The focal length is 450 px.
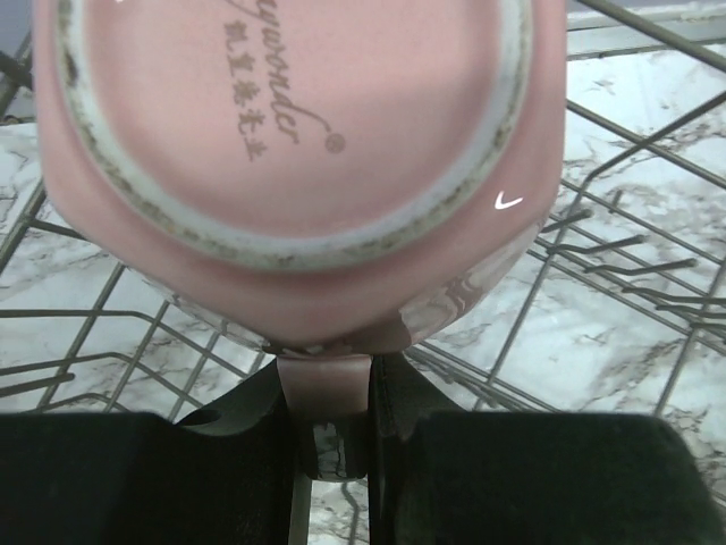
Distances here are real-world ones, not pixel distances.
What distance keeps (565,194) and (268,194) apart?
0.327 m

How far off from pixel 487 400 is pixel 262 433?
287 millimetres

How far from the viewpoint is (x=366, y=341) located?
0.256 feet

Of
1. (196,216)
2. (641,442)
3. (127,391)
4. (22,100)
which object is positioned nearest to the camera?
(641,442)

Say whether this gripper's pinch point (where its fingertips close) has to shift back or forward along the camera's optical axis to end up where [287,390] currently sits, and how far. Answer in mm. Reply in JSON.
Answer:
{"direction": "back", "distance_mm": 61}

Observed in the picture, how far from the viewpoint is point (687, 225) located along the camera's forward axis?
342mm

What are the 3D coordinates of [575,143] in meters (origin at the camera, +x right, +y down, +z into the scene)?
(0.163, -0.105, 0.346)

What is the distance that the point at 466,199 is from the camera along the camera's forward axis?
6.5cm

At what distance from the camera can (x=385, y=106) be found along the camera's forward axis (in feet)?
0.202

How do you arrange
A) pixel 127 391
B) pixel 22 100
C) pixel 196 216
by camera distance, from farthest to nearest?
pixel 22 100, pixel 127 391, pixel 196 216

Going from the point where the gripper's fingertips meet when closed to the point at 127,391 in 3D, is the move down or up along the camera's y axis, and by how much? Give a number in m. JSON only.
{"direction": "down", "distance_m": 0.062}

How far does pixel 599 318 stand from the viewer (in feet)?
1.090

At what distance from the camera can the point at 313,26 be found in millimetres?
61

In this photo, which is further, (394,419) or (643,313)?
(643,313)

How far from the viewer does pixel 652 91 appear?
35.3 cm

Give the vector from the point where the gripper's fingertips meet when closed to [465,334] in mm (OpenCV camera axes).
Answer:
(80, 23, 178)

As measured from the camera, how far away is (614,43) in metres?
0.358

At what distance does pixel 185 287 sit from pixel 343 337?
0.084ft

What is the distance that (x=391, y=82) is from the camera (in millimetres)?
62

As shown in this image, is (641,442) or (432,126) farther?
(432,126)

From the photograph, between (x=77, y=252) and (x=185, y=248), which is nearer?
(x=185, y=248)

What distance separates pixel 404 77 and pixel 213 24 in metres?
0.027

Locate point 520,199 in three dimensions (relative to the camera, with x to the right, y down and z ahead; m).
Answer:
(0.024, -0.012, 0.068)

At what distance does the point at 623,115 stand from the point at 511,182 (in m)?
0.356

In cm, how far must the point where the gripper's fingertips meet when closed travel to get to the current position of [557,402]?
24.0

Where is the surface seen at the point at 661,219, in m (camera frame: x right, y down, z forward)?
(0.229, -0.046, 0.341)

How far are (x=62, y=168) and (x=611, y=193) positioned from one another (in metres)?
0.367
